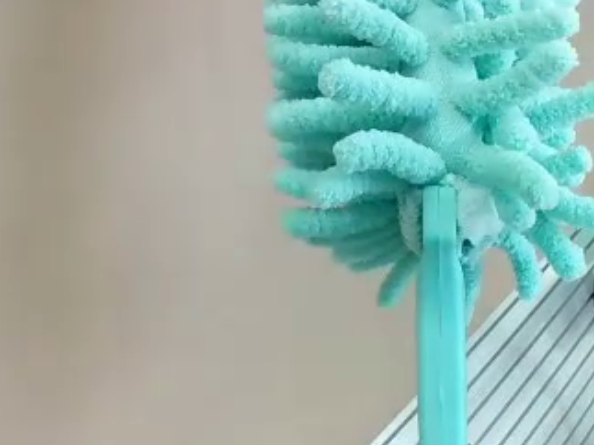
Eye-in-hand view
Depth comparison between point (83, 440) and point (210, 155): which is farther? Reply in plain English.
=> It would be point (210, 155).
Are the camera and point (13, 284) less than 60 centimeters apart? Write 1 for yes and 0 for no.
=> 1
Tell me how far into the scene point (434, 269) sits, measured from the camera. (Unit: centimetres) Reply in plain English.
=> It's 13.0 centimeters away.
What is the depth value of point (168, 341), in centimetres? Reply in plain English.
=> That's 34.6 centimeters.
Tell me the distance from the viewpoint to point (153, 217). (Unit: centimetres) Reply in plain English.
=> The camera is 35.1 centimeters from point (153, 217).
